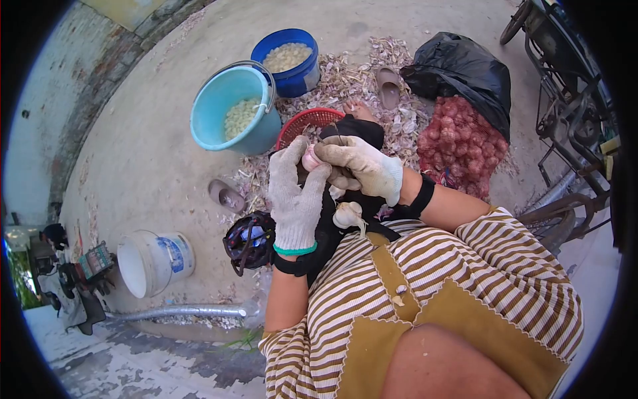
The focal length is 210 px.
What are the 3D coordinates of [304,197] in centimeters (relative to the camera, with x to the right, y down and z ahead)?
(-1.2, -0.5, 25.9)

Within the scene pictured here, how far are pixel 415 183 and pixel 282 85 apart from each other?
675 millimetres

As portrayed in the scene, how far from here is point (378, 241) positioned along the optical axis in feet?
1.07

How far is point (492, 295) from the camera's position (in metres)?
0.12

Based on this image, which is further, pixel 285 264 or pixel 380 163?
pixel 285 264

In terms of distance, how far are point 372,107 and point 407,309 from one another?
829mm

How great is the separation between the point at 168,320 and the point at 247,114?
1.41m

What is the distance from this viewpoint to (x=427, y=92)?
655 mm

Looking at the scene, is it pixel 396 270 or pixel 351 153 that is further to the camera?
pixel 351 153

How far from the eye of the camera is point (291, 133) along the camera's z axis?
804mm

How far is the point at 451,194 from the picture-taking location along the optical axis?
0.833 feet

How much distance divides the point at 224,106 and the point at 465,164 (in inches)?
39.86

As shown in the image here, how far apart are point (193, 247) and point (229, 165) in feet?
1.55

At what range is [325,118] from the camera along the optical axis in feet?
2.47

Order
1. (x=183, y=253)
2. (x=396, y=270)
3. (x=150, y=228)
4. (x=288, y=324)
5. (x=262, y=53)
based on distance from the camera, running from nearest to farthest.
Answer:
1. (x=396, y=270)
2. (x=288, y=324)
3. (x=262, y=53)
4. (x=183, y=253)
5. (x=150, y=228)

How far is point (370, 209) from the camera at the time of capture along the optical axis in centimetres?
39.1

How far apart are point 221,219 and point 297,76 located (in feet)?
2.35

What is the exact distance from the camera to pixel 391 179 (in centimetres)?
26.6

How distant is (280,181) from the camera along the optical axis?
25.2 cm

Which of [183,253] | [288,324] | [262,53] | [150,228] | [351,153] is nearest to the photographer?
[351,153]

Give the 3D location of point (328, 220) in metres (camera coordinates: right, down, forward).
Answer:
(0.026, 0.035, 0.400)

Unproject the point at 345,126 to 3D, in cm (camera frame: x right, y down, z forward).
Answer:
(7.3, -18.2, 46.2)
